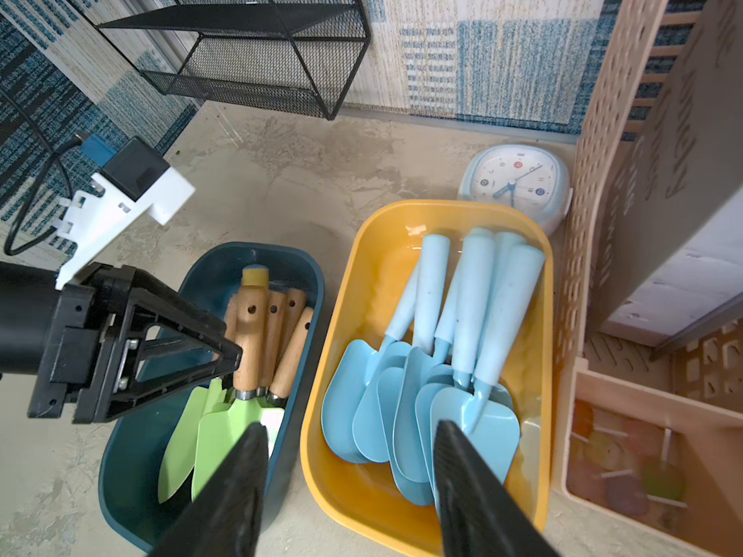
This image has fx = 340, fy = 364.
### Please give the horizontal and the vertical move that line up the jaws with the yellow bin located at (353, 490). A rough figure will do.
0.00 meters right / 0.17 meters down

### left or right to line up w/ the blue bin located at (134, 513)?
left

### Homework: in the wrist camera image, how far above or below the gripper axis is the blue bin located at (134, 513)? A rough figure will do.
0.22 meters down

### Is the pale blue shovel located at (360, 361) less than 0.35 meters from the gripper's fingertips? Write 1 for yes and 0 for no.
1

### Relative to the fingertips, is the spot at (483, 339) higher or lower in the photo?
higher

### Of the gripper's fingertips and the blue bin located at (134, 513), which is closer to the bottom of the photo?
the blue bin located at (134, 513)

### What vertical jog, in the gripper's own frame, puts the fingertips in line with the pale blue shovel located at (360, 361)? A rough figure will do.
0.13 meters down

